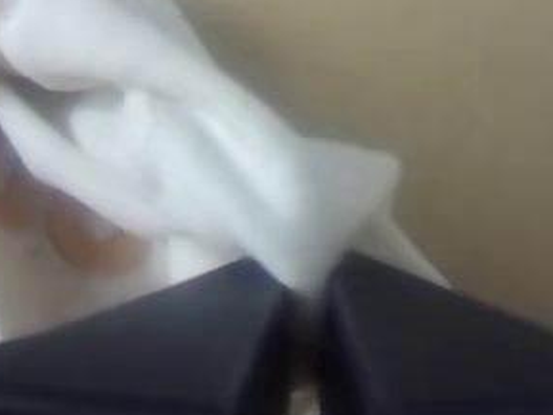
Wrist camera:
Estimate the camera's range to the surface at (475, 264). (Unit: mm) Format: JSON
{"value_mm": 312}

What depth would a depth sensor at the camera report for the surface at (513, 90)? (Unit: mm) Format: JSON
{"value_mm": 352}

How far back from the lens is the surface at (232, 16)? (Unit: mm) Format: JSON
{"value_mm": 346}

